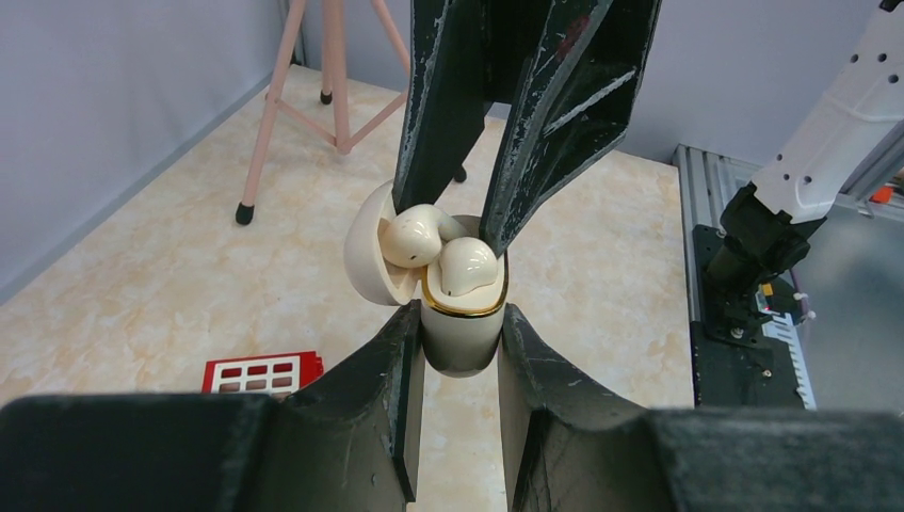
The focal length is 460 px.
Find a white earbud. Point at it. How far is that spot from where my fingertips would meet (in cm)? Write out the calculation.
Where the fingertips would meet: at (459, 316), depth ≈ 14.9 cm
White earbud: at (422, 226), depth ≈ 11.9 cm
Ahead = object depth - fingertip depth = 11.9 - 14.9 = -3.0 cm
Right of the fingertips ≈ -1.0 cm
Down from the fingertips ≈ -2.7 cm
Total distance = sqrt(ahead^2 + right^2 + down^2) = sqrt((-3.0)^2 + (-1.0)^2 + (-2.7)^2) = 4.2 cm
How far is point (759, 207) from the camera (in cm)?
49.6
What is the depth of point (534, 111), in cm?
11.9
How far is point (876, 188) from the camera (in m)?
0.75
